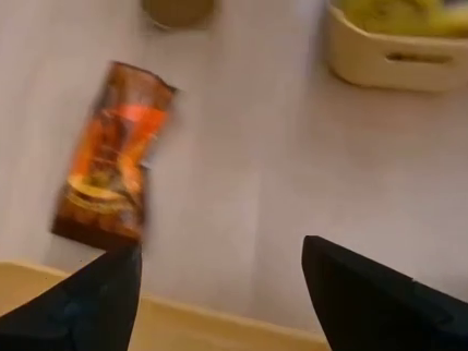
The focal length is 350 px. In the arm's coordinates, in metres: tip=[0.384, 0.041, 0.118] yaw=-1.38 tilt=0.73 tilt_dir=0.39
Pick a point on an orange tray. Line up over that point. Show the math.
Orange tray: pixel (198, 328)
Spot straight below the gripper: (237, 291)
Offset right in the picture ≈ -0.026 m
Offset up in the picture ≈ -0.022 m
Picture right, in the arm's axes = (cos(yaw), sin(yaw)) = (cos(-1.38), sin(-1.38)) = (0.190, -0.982)
Picture up, in the arm's axes = (-sin(yaw), cos(yaw)) = (0.982, 0.190)
Move = offset right * picture right + offset up * picture up = -0.026 * (0.190, -0.982) + (-0.022) * (0.982, 0.190) = (-0.027, 0.021) m
Target = tip + move = (0.384, 0.041) + (-0.027, 0.021) = (0.357, 0.062) m
Length of the move = sqrt((-0.027)^2 + 0.021^2) = 0.034 m
Lined up before moving (within 0.02 m)? 0.034 >= 0.02, so no
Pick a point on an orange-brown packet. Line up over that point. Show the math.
Orange-brown packet: pixel (111, 154)
Spot straight below the gripper: (237, 291)
Offset right in the picture ≈ -0.077 m
Offset up in the picture ≈ 0.086 m
Picture right, in the arm's axes = (cos(yaw), sin(yaw)) = (cos(-1.38), sin(-1.38)) = (0.190, -0.982)
Picture up, in the arm's axes = (-sin(yaw), cos(yaw)) = (0.982, 0.190)
Move = offset right * picture right + offset up * picture up = -0.077 * (0.190, -0.982) + 0.086 * (0.982, 0.190) = (0.070, 0.092) m
Target = tip + move = (0.384, 0.041) + (0.070, 0.092) = (0.454, 0.133) m
Length of the move = sqrt(0.070^2 + 0.092^2) = 0.116 m
Lined up before moving (within 0.02 m)? 0.116 >= 0.02, so no
